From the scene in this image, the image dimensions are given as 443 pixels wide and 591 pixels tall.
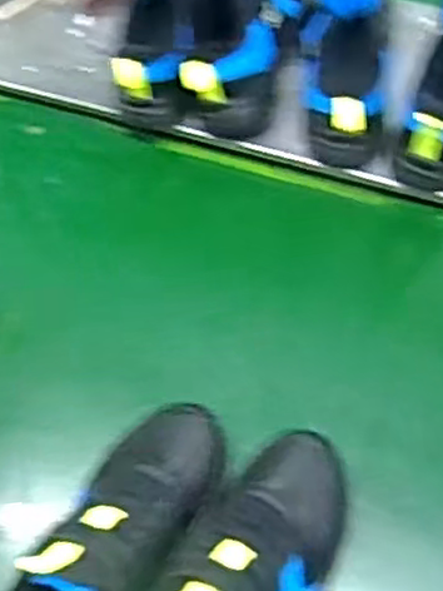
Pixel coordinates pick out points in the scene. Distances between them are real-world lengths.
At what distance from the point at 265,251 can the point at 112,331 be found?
0.165 metres

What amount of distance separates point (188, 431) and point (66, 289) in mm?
214

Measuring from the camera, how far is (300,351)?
73.8 cm

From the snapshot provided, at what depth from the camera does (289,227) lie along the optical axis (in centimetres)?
81.0

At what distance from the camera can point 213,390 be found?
74.3cm

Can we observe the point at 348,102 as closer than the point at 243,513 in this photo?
No

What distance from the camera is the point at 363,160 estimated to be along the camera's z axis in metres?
0.803

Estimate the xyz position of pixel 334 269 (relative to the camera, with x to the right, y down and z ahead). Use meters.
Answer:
(0.104, -0.024, 0.769)

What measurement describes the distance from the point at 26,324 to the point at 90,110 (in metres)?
0.263

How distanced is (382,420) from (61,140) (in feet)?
1.470

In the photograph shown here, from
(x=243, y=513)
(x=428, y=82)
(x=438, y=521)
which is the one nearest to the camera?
(x=243, y=513)

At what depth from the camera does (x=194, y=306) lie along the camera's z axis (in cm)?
77.5

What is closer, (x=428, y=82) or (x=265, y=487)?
(x=265, y=487)

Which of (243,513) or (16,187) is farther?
(16,187)

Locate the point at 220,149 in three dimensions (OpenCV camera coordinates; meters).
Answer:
(-0.001, -0.150, 0.849)

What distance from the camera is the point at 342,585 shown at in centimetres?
65.0

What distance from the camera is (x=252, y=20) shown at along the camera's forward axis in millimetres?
780

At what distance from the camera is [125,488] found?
0.617m

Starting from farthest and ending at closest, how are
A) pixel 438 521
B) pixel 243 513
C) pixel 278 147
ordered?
pixel 278 147
pixel 438 521
pixel 243 513

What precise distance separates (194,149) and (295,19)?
0.165m

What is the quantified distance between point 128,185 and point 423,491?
1.372 ft

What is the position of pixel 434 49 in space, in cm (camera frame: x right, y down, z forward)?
(19.3, -22.2, 75.2)

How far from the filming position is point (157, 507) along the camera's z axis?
0.606 meters
